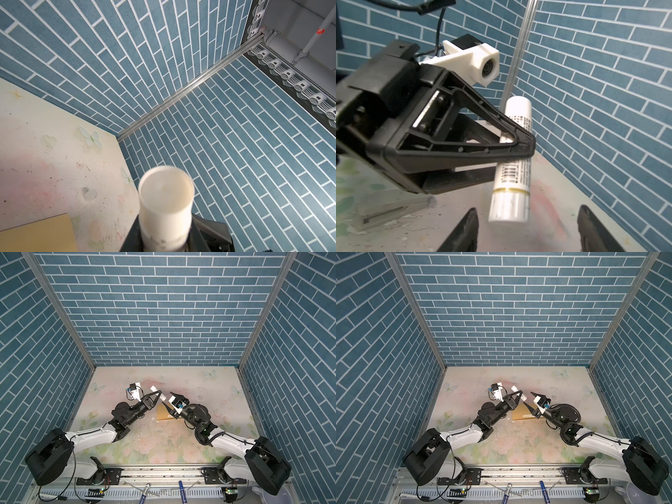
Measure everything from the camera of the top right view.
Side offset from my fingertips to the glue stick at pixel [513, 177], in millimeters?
6 millimetres left
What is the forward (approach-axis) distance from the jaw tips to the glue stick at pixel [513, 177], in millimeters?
17 millimetres
